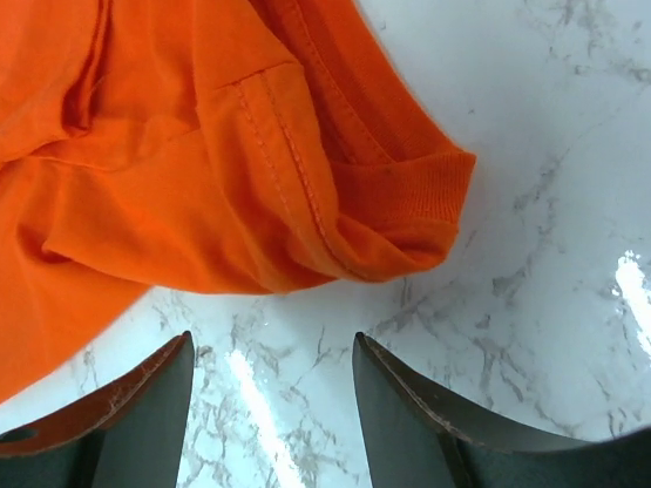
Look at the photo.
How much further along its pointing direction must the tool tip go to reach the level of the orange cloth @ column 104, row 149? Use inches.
Something like 3.5 in.
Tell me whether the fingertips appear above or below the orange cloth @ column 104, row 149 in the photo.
In the photo, the fingertips are below the orange cloth @ column 104, row 149.
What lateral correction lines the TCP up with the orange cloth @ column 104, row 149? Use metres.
Roughly 0.072 m left for the orange cloth @ column 104, row 149.
